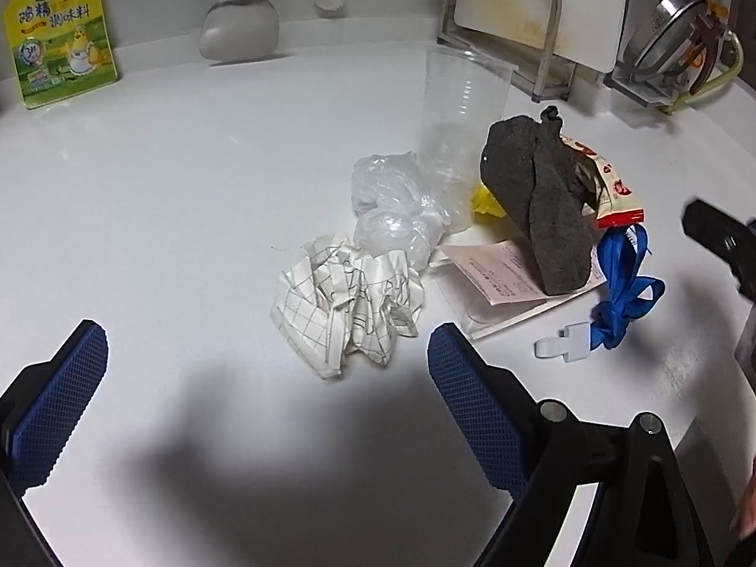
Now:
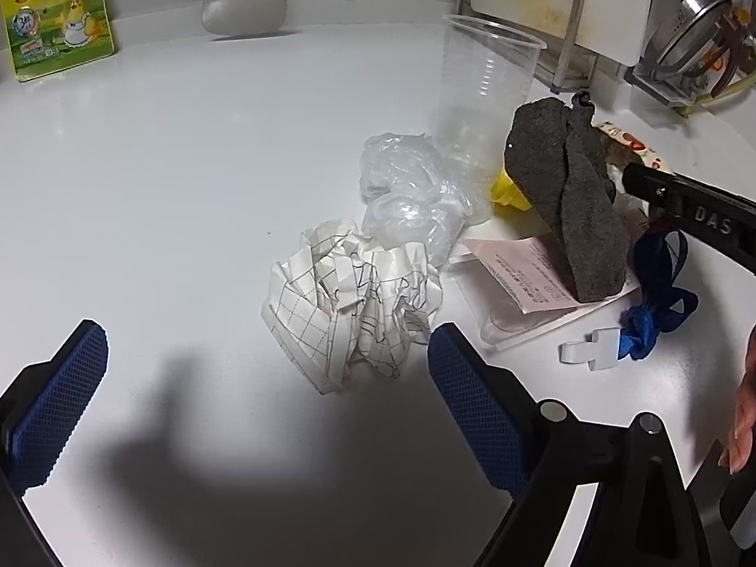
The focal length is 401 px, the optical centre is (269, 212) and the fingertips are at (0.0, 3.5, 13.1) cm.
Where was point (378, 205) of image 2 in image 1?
[367, 219]
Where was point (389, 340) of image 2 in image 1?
[377, 332]
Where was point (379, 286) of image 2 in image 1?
[367, 287]
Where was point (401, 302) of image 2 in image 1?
[387, 300]
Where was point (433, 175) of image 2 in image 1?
[414, 191]
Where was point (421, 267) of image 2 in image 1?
[403, 271]
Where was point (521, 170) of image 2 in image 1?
[495, 181]
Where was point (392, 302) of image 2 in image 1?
[379, 300]
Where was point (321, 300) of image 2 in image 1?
[320, 301]
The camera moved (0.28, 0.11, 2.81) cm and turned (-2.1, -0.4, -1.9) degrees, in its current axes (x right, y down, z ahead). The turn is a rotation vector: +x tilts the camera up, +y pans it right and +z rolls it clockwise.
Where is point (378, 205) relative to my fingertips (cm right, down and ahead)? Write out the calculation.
Same point in image 1: (367, 219)
Lens distortion: small
Without the rotation = (367, 219) rotated by (2.1, 0.4, 1.9) degrees = (370, 208)
Parallax in x = 370 - 378 = -8 px, too small to triangulate
Depth by eye: about 18.4 cm
Right of the camera = (x - centre x) * depth / focal length = (378 - 269) * 18.4 / 401 = 5.0 cm
Down from the camera = (y - centre y) * depth / focal length = (205 - 212) * 18.4 / 401 = -0.3 cm
Offset = (right, down, depth) - fingertips = (5.0, -0.3, 18.4) - (0.0, 3.5, 13.1) = (5.0, -3.8, 5.3) cm
Between the fingers? no
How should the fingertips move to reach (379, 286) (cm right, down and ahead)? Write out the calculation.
Same point in image 1: (367, 287)
Lens distortion: small
Without the rotation = (367, 287) rotated by (2.1, 0.4, 1.9) degrees = (367, 275)
Parallax in x = 367 - 379 = -12 px
Pixels from centre = 367 - 269 = 98 px
Depth = (focal length * move right - pixels from centre * move ahead) / parallax = (401 * 0.28 - 98 * 2.81) / (-12) = (112.28 - 275.38) / (-12) = -163.1 / (-12) = 13.6 cm
Right of the camera: about 3.9 cm
Down from the camera: about 2.6 cm
Offset = (right, down, depth) - fingertips = (3.9, 2.6, 13.6) - (0.0, 3.5, 13.1) = (3.9, -0.9, 0.5) cm
Between the fingers? maybe
